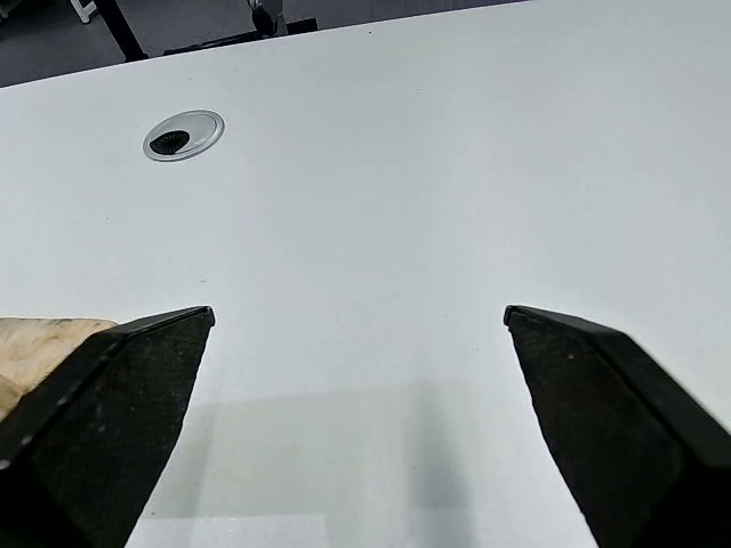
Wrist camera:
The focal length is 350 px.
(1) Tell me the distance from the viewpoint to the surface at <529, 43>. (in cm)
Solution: ~25 centimeters.
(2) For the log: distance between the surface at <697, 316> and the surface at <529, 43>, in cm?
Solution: ~22 centimeters.
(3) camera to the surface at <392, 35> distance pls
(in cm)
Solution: ~28 centimeters.
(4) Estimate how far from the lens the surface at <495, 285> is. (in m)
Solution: ~0.16 meters.
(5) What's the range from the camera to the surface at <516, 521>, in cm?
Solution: ~11 centimeters.
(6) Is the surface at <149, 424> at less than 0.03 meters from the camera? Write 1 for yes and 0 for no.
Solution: 0
